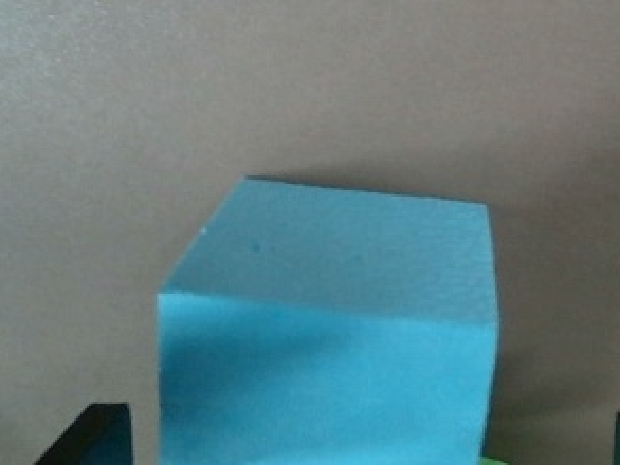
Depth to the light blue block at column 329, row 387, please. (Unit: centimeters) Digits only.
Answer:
14.6
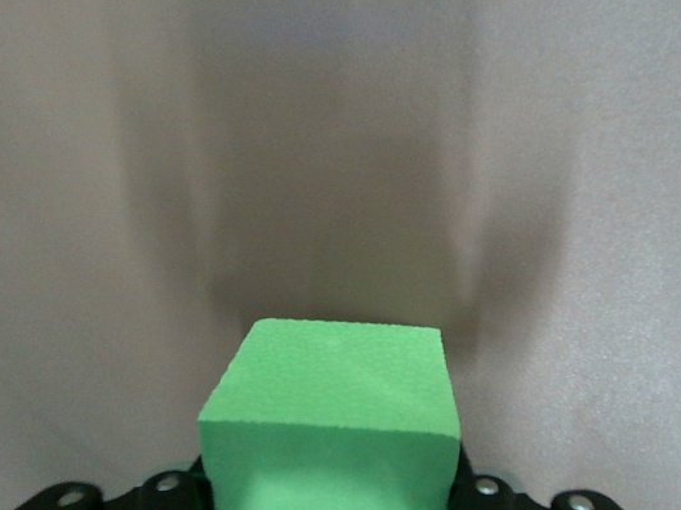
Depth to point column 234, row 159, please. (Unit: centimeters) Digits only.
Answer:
17.0
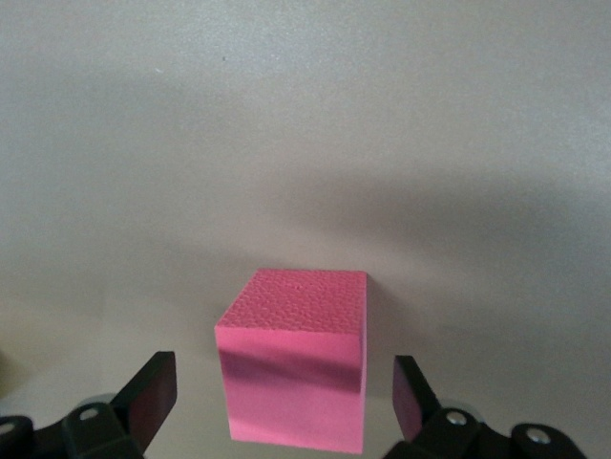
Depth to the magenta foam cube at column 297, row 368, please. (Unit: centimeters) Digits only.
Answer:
15.2
